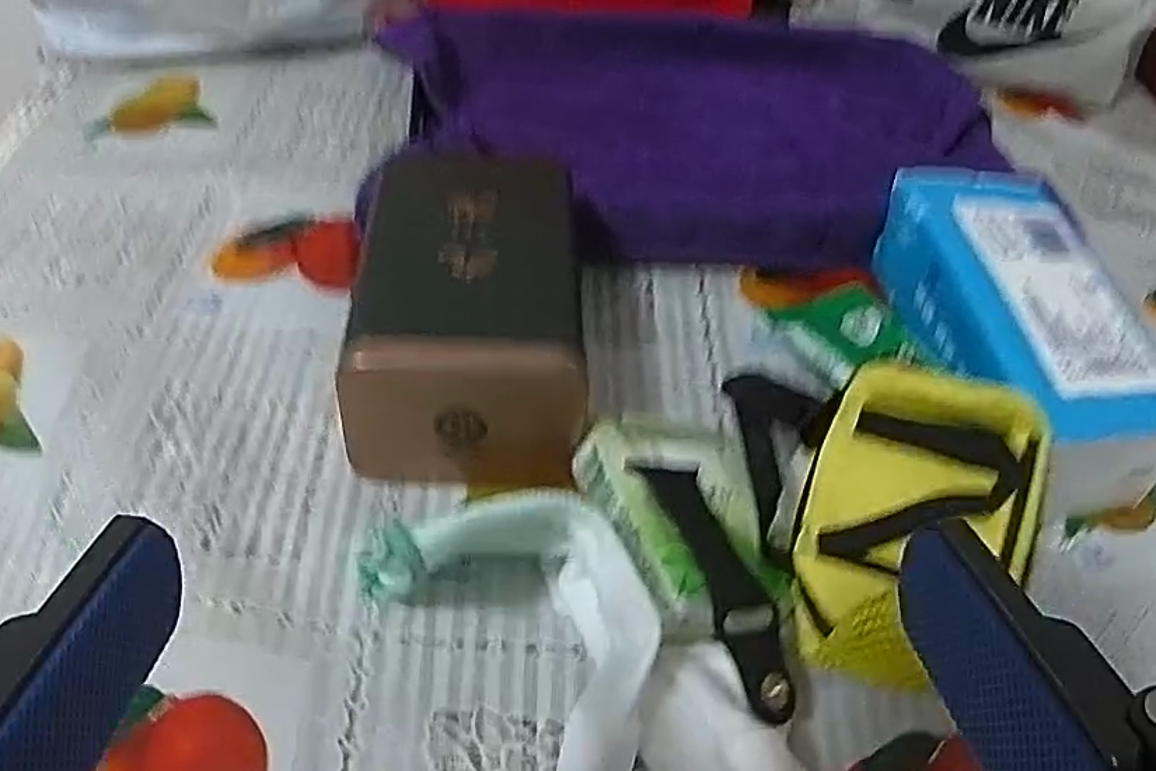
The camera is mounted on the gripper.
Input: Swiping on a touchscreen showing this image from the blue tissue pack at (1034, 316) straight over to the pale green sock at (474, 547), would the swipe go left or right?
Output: Left
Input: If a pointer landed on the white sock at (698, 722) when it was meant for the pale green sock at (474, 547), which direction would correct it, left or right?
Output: Left
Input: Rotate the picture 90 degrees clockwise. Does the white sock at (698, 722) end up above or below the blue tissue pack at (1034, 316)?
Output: Above
